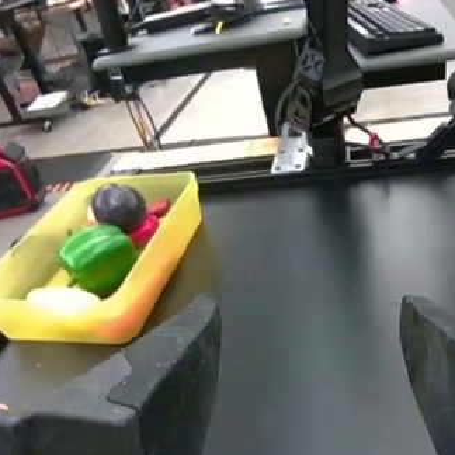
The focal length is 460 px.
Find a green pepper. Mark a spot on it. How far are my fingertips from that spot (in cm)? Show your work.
Where the fingertips would meet: pixel (313, 314), depth ≈ 11.0 cm
Green pepper: pixel (96, 256), depth ≈ 49.6 cm
Ahead = object depth − fingertip depth = 49.6 − 11.0 = 38.6 cm
Right of the fingertips ≈ -20.1 cm
Down from the fingertips ≈ 0.5 cm
Distance = √(ahead² + right² + down²) = √(38.6² + (-20.1)² + 0.5²) = 43.5 cm
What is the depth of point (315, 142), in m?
0.647
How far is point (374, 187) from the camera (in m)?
0.618
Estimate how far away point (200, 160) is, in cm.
79.3
